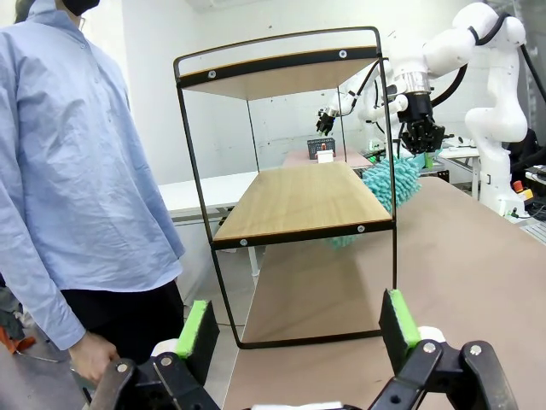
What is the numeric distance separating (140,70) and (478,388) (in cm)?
226.1

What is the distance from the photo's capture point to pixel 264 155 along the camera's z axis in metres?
3.638

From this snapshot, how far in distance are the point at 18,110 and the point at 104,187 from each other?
0.209 meters

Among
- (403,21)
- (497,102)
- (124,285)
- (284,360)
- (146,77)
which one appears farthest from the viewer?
(403,21)

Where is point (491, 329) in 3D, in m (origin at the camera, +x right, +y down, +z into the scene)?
(0.289, 0.158, 0.314)

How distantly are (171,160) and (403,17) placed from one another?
3.198m

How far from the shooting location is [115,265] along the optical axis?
49.1 centimetres

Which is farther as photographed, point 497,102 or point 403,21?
point 403,21

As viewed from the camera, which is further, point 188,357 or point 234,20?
point 234,20

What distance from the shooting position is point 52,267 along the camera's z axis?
40.9 centimetres

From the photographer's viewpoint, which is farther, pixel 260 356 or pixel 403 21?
pixel 403 21

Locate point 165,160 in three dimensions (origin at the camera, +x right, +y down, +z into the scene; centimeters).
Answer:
(-77.5, -35.8, 212.5)

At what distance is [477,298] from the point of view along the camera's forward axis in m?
0.381

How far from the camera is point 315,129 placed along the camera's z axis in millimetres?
3535

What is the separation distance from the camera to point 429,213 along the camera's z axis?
730 mm

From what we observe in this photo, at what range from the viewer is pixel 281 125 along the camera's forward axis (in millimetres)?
3536

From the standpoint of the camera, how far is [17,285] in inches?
12.87

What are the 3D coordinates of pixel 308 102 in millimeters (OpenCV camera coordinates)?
(411, -1255, 3447)

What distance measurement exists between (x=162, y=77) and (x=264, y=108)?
1.528 meters

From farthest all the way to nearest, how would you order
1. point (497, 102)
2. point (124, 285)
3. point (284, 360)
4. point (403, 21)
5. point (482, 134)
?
point (403, 21) > point (482, 134) > point (497, 102) > point (124, 285) > point (284, 360)

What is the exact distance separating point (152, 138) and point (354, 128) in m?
2.139

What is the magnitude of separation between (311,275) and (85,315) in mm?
421

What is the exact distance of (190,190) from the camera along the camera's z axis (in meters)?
1.524
